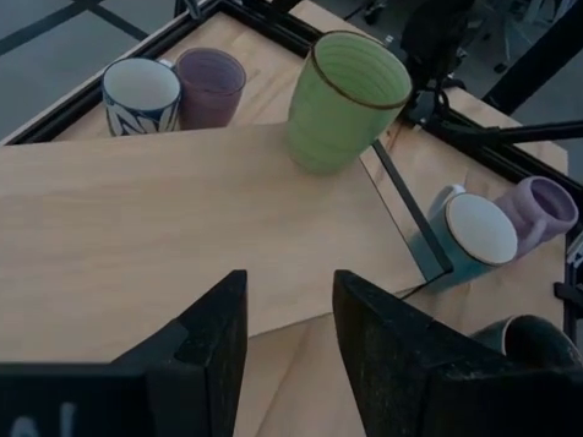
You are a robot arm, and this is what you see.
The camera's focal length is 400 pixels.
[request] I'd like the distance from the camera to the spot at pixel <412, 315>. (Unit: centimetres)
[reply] 7.9 cm
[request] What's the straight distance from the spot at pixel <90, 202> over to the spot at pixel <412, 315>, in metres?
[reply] 0.281 m
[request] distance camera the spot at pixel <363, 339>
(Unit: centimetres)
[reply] 8.5 cm
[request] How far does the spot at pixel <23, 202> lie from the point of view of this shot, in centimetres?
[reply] 27.6 cm
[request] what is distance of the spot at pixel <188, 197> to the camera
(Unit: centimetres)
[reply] 32.4 cm
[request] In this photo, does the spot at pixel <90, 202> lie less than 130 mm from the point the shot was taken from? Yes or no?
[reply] No
